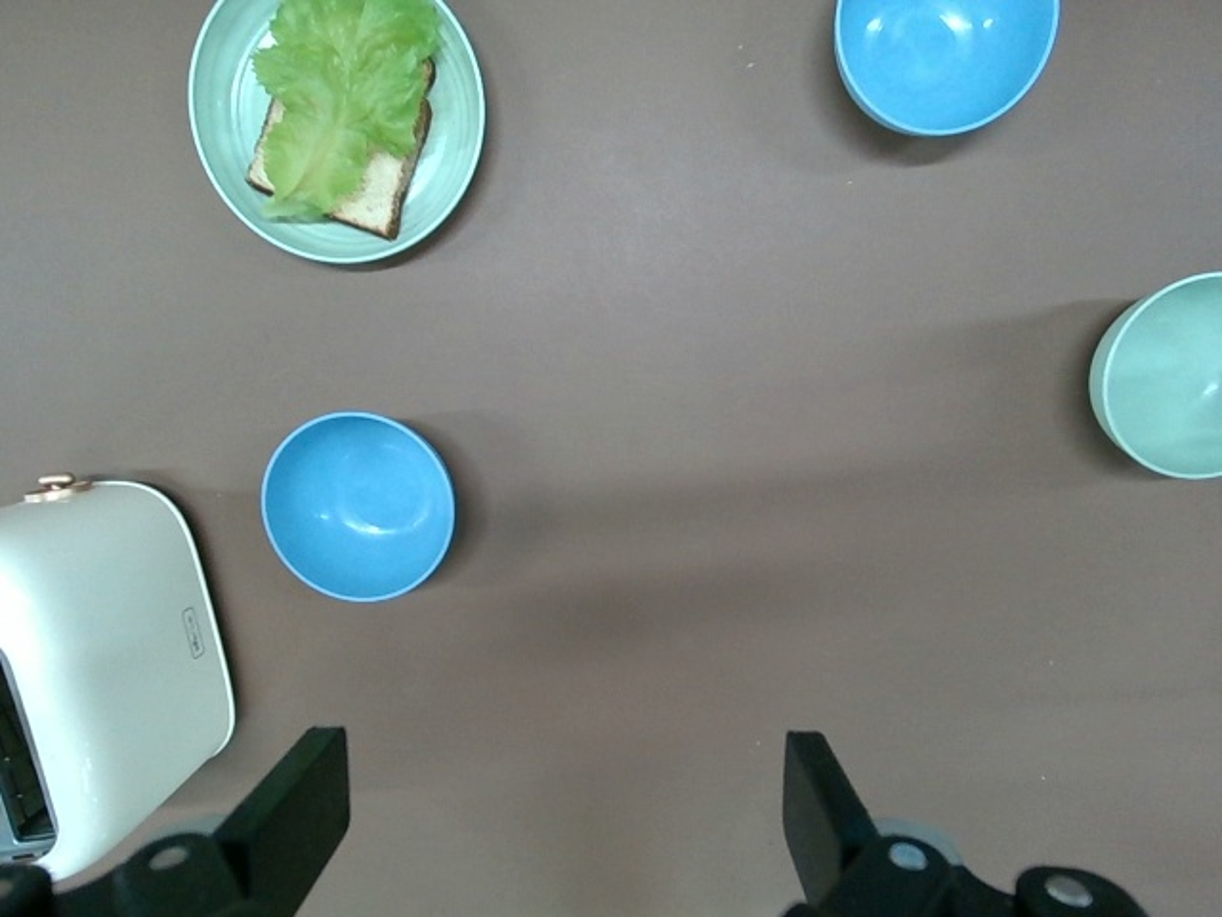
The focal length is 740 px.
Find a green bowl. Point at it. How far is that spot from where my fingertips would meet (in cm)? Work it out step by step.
Where the fingertips would meet: pixel (570, 746), depth ≈ 16.4 cm
Green bowl: pixel (1169, 373), depth ≈ 52.7 cm
Ahead = object depth - fingertip depth = 52.7 - 16.4 = 36.3 cm
Right of the fingertips ≈ 40.7 cm
Down from the fingertips ≈ -12.9 cm
Straight-line distance = sqrt(ahead^2 + right^2 + down^2) = sqrt(36.3^2 + 40.7^2 + (-12.9)^2) = 56.0 cm
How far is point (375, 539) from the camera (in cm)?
55.4
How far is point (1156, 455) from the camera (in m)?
0.51
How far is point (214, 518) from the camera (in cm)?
57.0
